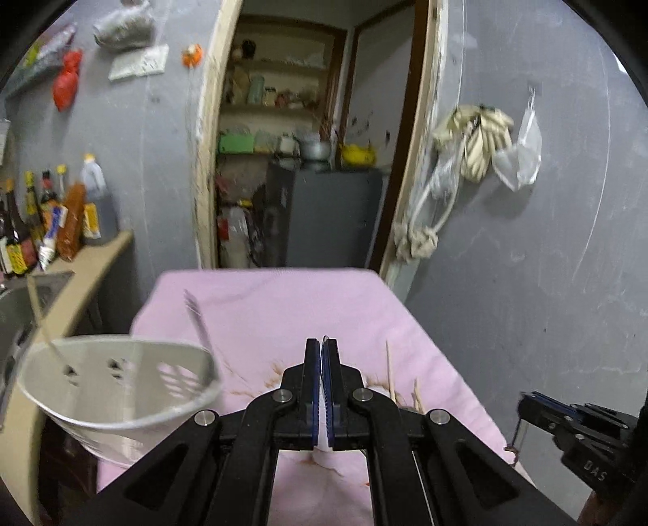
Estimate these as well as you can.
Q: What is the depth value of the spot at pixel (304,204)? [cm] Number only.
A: 111.1
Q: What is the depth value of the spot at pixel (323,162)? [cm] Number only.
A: 131.8
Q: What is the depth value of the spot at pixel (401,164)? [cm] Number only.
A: 84.9
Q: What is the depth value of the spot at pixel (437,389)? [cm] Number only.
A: 30.2
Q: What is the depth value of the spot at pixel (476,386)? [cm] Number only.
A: 72.0
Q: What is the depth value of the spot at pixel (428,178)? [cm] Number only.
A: 80.6
